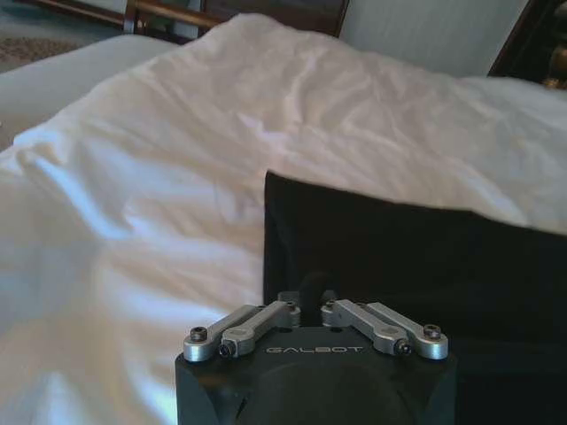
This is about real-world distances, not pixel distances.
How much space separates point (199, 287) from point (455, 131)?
2.295 ft

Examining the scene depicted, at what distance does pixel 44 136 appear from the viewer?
323 millimetres

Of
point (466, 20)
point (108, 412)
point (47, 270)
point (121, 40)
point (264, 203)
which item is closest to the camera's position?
point (108, 412)

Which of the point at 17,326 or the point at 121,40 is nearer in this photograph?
the point at 17,326

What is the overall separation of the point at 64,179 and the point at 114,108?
12.4 cm

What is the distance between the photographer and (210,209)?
34.0 centimetres

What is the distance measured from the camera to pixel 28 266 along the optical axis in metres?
0.225

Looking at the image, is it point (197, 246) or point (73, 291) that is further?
point (197, 246)

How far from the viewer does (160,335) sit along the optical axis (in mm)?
230

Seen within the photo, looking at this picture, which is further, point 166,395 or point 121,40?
point 121,40

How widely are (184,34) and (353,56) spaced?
98.14 inches

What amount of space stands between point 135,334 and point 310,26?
3.006 metres

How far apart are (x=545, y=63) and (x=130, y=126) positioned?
3709 millimetres

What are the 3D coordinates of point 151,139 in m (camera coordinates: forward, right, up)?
(0.368, -0.142, 0.082)

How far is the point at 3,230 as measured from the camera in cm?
22.7

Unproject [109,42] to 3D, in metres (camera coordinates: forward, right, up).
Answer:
(1.308, -0.666, 0.663)

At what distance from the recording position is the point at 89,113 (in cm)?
35.4

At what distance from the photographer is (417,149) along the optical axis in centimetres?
59.2

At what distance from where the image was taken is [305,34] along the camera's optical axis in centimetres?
136.6

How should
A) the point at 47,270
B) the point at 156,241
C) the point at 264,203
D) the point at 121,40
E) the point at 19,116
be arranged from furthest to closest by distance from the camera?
the point at 121,40
the point at 19,116
the point at 264,203
the point at 156,241
the point at 47,270

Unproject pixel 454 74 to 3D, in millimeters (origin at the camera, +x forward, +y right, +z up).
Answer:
(3321, 1607, 1364)

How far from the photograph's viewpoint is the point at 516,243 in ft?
1.309

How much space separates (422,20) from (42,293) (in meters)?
3.684
